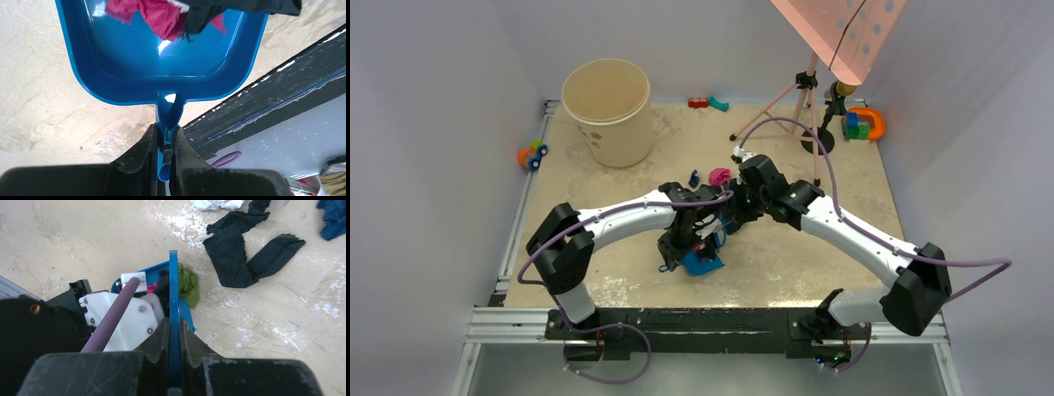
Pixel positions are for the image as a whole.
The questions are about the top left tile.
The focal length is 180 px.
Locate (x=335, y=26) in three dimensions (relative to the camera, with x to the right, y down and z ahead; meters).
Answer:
(0.144, -0.066, 0.156)

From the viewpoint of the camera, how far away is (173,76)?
139 millimetres

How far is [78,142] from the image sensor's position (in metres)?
0.277

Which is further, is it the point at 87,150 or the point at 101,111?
the point at 87,150

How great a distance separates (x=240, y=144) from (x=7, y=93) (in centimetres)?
33.6

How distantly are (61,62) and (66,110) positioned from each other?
77 millimetres

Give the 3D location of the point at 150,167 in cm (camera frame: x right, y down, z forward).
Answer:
(-1.1, 3.0, 7.8)

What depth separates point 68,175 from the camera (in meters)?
0.033

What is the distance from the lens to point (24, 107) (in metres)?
0.200

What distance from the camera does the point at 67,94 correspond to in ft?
0.626

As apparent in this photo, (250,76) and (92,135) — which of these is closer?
(250,76)

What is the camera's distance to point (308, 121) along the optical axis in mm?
275

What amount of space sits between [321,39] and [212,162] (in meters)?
0.296

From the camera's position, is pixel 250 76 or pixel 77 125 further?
pixel 77 125

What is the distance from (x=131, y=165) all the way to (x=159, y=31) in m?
0.081

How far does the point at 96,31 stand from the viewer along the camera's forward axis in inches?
4.48

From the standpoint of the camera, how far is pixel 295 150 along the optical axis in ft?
1.224
